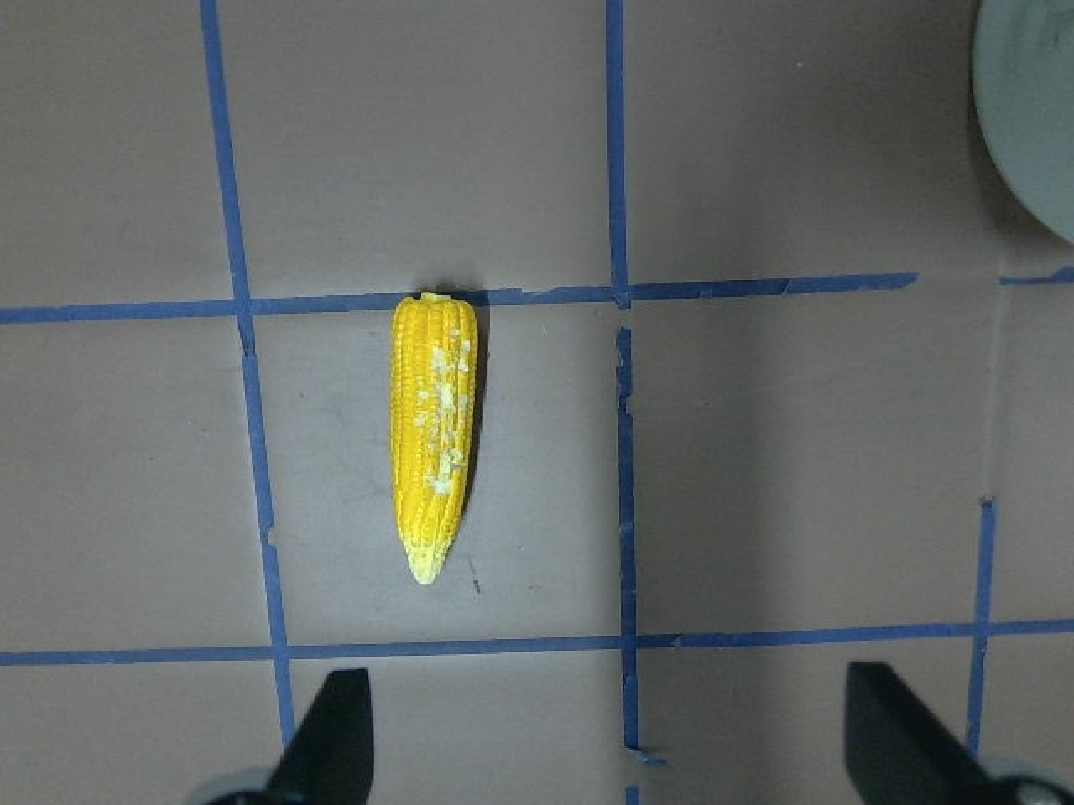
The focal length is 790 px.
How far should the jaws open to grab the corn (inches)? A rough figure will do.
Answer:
2 inches.
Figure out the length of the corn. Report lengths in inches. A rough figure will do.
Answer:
7 inches.
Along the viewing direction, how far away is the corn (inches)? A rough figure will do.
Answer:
18 inches.
